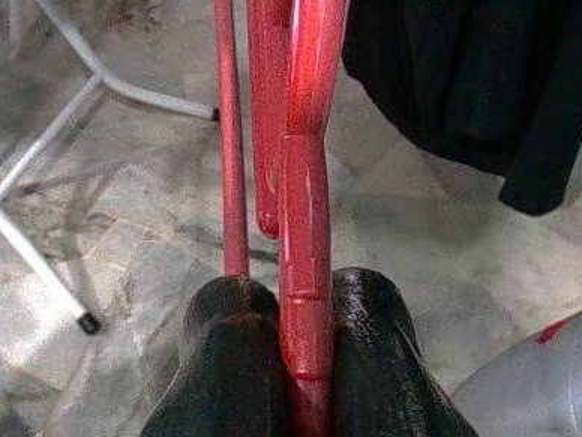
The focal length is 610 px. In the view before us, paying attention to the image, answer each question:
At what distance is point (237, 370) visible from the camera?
0.066 metres

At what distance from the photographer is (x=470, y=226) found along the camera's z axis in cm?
99.4

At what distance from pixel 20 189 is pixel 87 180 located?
0.410ft

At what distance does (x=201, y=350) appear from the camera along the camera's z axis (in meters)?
0.071

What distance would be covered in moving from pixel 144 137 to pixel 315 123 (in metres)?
1.112

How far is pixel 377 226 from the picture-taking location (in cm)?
99.3

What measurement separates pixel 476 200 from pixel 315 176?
100.1cm

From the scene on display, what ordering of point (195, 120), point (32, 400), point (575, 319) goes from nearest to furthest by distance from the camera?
point (575, 319), point (32, 400), point (195, 120)

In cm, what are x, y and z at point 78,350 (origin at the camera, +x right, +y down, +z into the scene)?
(-31.7, 19.7, 86.6)

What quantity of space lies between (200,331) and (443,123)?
859 mm

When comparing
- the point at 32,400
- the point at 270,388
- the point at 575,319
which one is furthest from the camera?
the point at 32,400

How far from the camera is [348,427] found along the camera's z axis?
62 mm

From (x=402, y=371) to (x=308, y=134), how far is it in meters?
0.031

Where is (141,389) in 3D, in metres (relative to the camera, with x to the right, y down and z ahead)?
(-0.212, 0.243, 0.828)

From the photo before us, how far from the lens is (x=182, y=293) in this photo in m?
0.921

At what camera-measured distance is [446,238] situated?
978 millimetres

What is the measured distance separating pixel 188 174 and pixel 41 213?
0.266 metres

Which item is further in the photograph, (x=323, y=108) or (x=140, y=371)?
(x=140, y=371)

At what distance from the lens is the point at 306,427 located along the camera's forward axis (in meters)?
0.066

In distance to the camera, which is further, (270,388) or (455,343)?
(455,343)

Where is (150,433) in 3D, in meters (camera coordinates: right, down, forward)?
(-0.015, 0.023, 0.062)

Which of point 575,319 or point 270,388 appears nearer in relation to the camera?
point 270,388

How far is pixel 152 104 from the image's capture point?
120.4 cm
